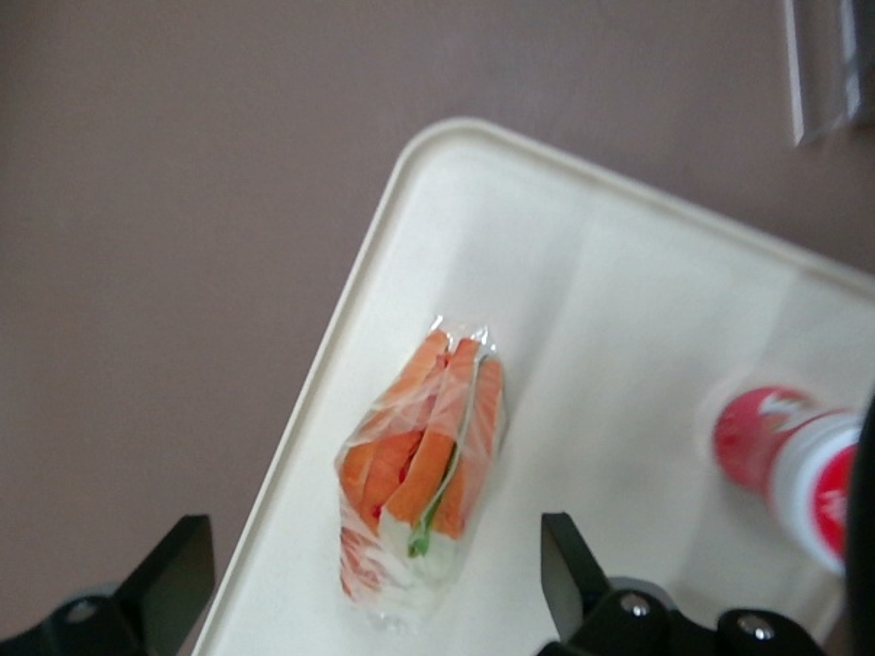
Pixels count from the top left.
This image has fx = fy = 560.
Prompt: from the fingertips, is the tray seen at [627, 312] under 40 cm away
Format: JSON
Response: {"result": true}

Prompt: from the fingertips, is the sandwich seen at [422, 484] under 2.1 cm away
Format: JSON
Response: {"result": false}

